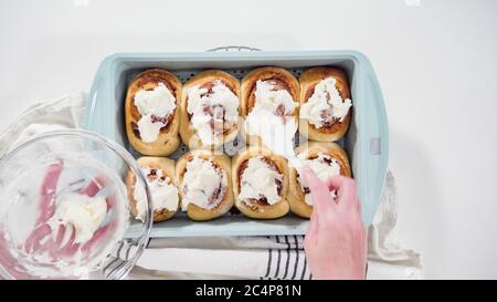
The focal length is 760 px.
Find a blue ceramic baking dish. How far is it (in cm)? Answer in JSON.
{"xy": [239, 64], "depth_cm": 101.7}
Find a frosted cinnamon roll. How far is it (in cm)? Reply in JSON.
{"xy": [154, 113], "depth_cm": 99.0}
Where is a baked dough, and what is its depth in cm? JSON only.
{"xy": [134, 115], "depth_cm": 99.8}
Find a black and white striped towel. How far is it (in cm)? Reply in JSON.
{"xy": [270, 254], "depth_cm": 101.9}
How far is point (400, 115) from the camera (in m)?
1.105
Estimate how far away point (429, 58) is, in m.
1.117
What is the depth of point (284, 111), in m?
1.001
